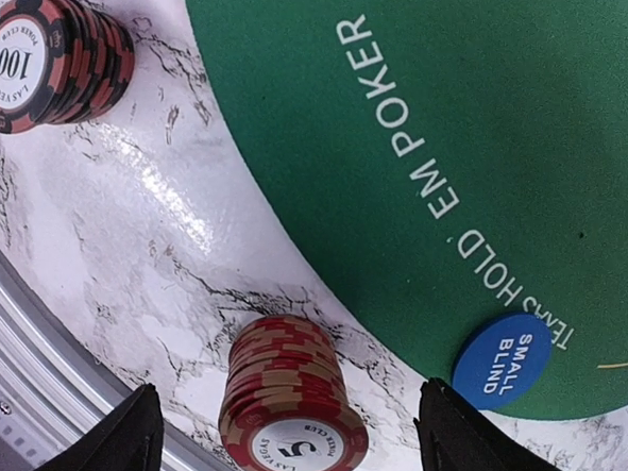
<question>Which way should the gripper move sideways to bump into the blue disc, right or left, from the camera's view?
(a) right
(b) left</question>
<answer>a</answer>
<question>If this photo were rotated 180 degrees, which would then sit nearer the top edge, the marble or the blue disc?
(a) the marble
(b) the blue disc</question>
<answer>b</answer>
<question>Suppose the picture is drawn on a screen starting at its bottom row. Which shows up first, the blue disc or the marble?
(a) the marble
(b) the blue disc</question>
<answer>b</answer>
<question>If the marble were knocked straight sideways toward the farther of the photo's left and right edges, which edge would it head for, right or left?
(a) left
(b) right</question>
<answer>b</answer>
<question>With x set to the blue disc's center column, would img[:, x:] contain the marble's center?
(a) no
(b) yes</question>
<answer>a</answer>
